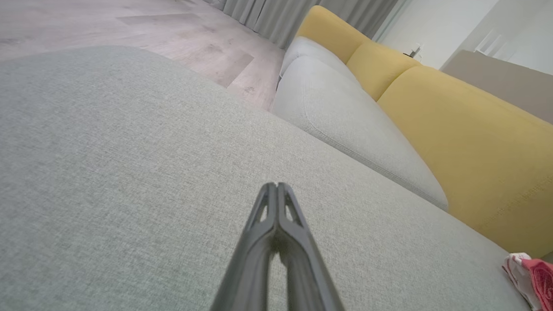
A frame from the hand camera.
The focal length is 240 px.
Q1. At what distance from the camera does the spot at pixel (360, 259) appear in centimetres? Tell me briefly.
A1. That's 22.4 centimeters.

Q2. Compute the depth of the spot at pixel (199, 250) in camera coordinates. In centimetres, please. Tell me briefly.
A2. About 15.7 centimeters.

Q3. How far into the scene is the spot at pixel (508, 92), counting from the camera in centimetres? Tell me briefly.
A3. Approximately 113.3 centimeters.

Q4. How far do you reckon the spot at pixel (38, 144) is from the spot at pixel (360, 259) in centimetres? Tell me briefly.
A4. I get 27.6 centimeters.

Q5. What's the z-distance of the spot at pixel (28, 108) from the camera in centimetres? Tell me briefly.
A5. Approximately 18.4 centimeters.

